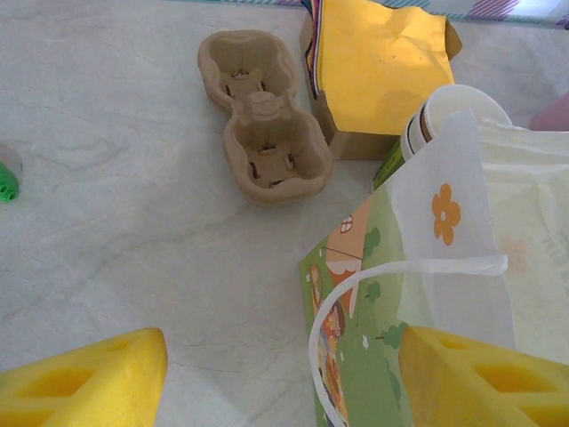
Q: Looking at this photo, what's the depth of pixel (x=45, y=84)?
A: Around 39.7 cm.
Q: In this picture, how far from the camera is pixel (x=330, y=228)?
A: Around 40.0 cm.
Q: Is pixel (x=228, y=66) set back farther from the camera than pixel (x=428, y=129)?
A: Yes.
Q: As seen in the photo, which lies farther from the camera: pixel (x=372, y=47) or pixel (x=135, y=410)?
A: Pixel (x=372, y=47).
